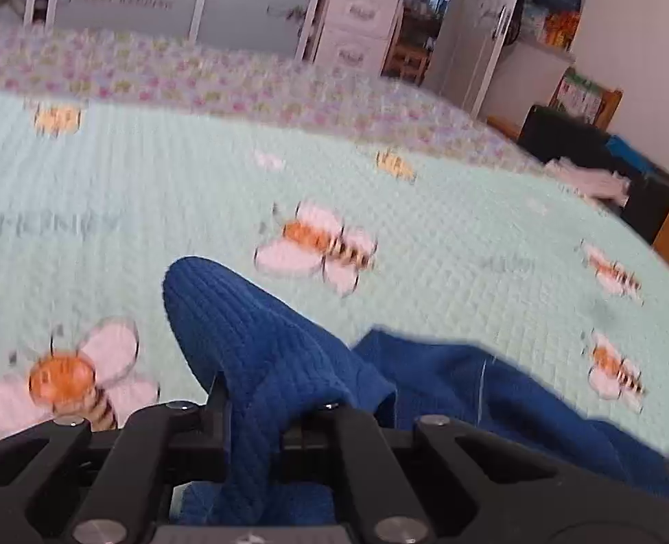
Question: Let me know the depth of the point at (616, 151).
Answer: 200.3 cm.

Question: Relative to the point at (547, 416), how far back does the point at (605, 40) sit?
Answer: 179.4 cm.

Question: From the camera's point of view, is the point at (114, 142) more than 200 cm away? True or false?
Answer: False.

Question: How far is the point at (579, 287) from me, looking through this camera?
Answer: 70.5 cm.

Question: Give the depth of the point at (16, 27) relative to the camera.
Answer: 112.2 cm.

Question: distance the point at (112, 152) and the point at (616, 151)
Answer: 213.1 cm.

Question: Depth of the point at (112, 152) from the viewer?
Answer: 61.4 cm.

